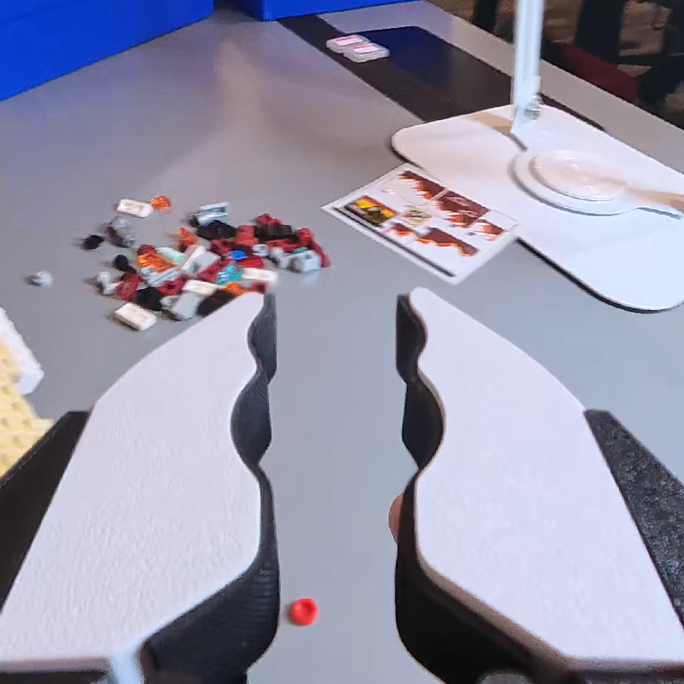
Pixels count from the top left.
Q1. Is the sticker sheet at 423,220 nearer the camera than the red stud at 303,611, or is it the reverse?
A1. The red stud.

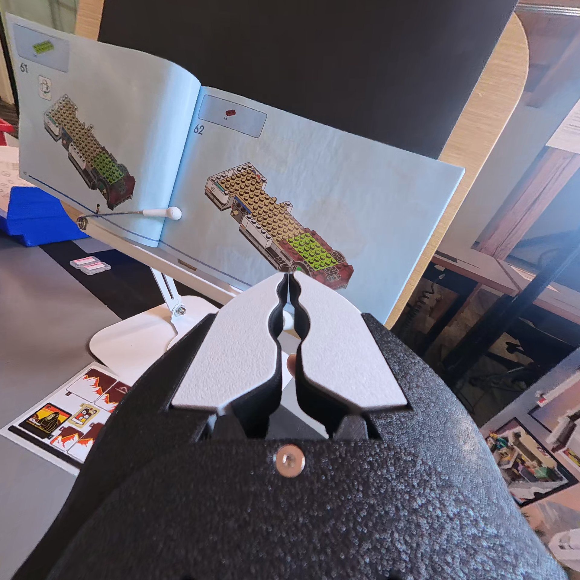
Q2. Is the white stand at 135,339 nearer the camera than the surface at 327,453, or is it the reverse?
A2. The surface at 327,453.

